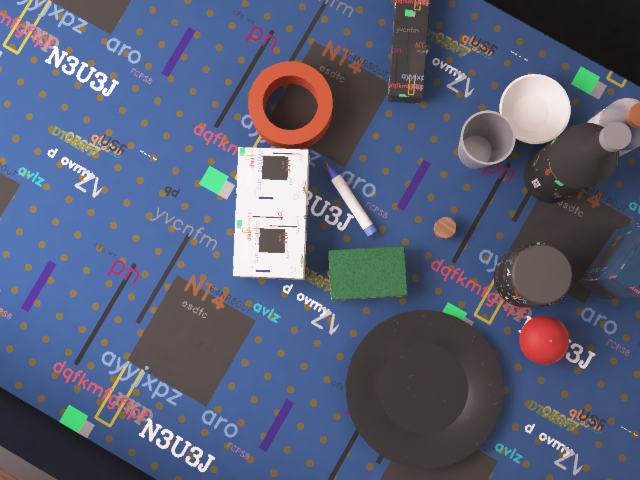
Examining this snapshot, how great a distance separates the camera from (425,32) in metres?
1.276

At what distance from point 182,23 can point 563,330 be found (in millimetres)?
680

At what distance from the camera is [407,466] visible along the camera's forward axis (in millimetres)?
1253

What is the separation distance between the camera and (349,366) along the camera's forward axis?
1264mm

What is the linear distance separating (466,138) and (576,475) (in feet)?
1.601

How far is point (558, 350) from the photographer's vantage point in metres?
1.222

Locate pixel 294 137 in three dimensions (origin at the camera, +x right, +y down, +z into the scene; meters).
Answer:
(-0.035, -0.139, 1.256)

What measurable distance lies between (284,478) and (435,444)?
21.2 cm

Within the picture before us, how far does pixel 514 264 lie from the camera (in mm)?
1168

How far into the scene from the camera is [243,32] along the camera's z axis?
1317mm

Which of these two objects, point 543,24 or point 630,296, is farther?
point 543,24

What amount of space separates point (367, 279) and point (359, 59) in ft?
1.038

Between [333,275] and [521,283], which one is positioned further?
[333,275]

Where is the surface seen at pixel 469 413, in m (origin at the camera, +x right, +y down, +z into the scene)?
(0.205, 0.237, 1.265)

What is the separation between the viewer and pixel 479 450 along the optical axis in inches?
49.94

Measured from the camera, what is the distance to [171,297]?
1289 millimetres
